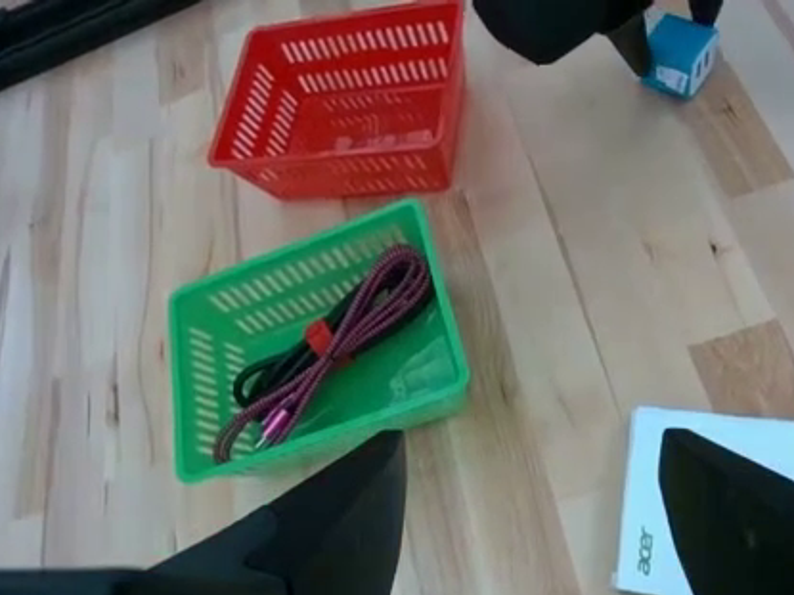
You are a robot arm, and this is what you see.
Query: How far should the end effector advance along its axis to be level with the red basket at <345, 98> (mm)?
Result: 381 millimeters in the pointing direction.
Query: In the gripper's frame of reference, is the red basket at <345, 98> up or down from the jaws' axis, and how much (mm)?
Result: In the gripper frame, the vertical correction needed to align with the red basket at <345, 98> is 75 millimeters up.
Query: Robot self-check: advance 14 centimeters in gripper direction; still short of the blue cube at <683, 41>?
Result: yep
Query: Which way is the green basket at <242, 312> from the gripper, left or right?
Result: Confirmed: left.
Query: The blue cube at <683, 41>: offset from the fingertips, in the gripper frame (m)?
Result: In the end effector's own frame, reaching the blue cube at <683, 41> takes a move of 0.104 meters right, 0.102 meters up and 0.298 meters forward.
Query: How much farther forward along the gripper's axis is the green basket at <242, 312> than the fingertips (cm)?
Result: Roughly 25.1 centimeters.
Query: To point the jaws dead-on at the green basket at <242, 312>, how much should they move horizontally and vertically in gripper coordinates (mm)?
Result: It's 152 millimeters left and 47 millimeters down in the gripper's frame.
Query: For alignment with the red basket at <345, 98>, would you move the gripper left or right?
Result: From what I can see, left.
